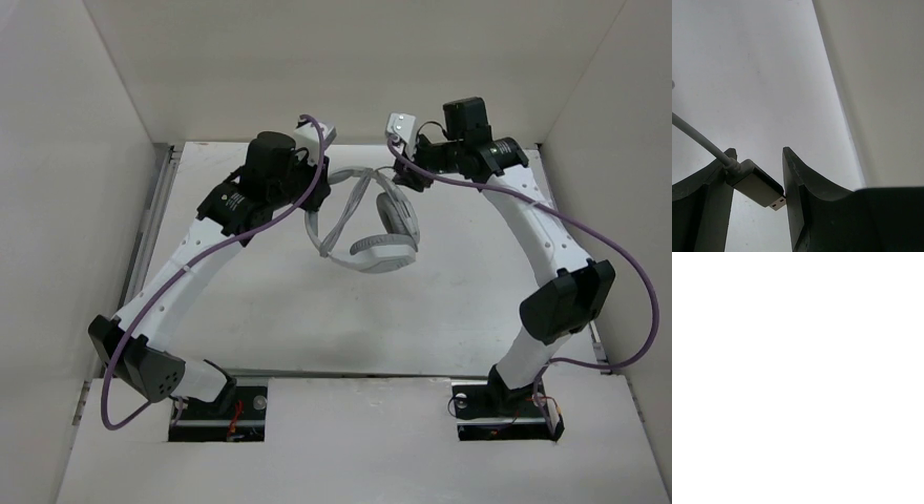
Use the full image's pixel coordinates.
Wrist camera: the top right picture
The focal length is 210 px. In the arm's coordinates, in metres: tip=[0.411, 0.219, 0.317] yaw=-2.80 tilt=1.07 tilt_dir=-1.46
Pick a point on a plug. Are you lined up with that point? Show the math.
Plug: at (755, 183)
Where the gripper would land if lowered straight down: (708, 156)
Gap right in the picture ≈ -0.011 m, after correcting for the viewing angle (in raw pixels, the point is right of the landing spot)
Gap up in the picture ≈ -0.017 m
Picture right, in the arm's axes = (cos(yaw), sin(yaw)) = (cos(-2.80), sin(-2.80)) = (-0.942, -0.335)
Picture up, in the arm's axes = (-sin(yaw), cos(yaw)) = (0.335, -0.942)
Move = gap right × picture right + gap up × picture up = -0.011 × (-0.942, -0.335) + (-0.017) × (0.335, -0.942) = (0.005, 0.020) m
Goal = tip + move = (0.411, 0.219) + (0.005, 0.020) = (0.416, 0.239) m
Distance to move = √(0.005² + 0.020²) = 0.021 m
Lined up (within 0.02 m)? 0.021 ≥ 0.02, so no
